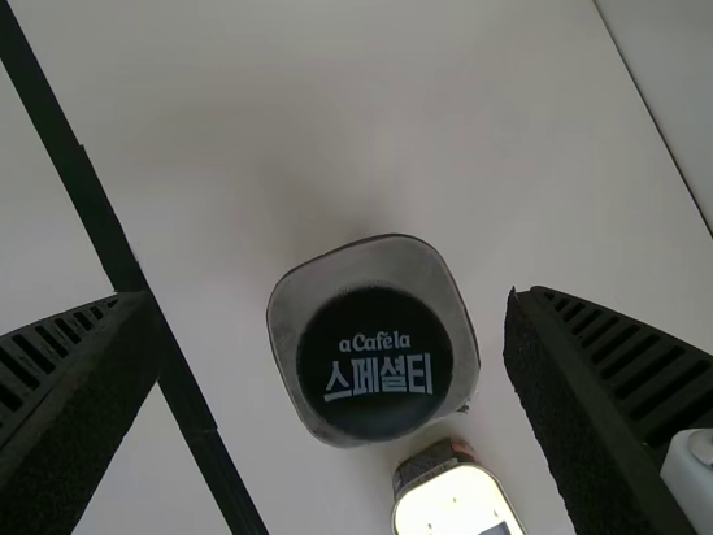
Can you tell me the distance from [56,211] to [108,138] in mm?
51

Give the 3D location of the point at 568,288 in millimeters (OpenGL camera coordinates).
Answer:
(121, -12, -287)

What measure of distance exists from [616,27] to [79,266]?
335mm

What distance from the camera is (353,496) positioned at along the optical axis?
287 millimetres

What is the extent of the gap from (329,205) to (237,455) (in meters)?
0.151

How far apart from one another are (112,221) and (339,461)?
18.8 centimetres

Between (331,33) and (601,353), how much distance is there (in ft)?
0.856

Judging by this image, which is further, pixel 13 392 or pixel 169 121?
pixel 169 121

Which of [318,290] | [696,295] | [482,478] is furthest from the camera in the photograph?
[696,295]

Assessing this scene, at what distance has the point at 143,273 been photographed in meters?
0.293

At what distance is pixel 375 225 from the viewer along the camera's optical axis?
29.1cm

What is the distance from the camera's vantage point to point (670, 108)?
0.897 ft

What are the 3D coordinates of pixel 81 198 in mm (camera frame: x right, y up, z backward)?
(-158, 40, -295)

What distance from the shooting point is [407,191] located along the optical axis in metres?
0.291

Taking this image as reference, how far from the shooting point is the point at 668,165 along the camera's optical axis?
0.942 ft

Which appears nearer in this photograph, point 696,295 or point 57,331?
point 57,331

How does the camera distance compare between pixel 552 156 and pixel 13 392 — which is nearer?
pixel 13 392

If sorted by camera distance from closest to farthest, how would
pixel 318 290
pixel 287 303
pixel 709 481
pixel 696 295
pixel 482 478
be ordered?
1. pixel 709 481
2. pixel 318 290
3. pixel 287 303
4. pixel 482 478
5. pixel 696 295

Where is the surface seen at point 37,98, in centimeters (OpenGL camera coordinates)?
(-18.5, 9.8, -29.7)

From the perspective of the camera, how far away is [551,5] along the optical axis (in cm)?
29.1

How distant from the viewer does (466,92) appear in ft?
0.955

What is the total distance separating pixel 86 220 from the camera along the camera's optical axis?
0.966 ft
